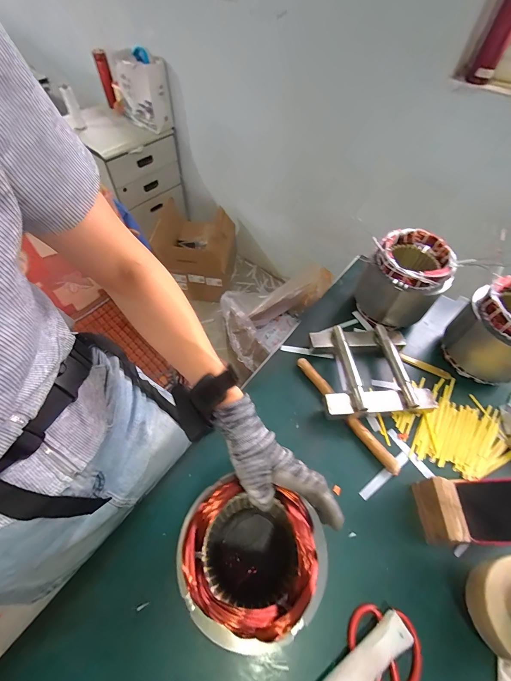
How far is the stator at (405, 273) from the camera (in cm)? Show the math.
Edges: (429, 232), (385, 327)
Real size ≈ 22.1 cm
Size in pixels = sqrt((429 - 385)^2 + (327 - 232)^2) = 105 px
Focal length ≈ 300 px
Depth = focal length * real size / size in pixels = 300 * 22.1 / 105 = 63.1 cm
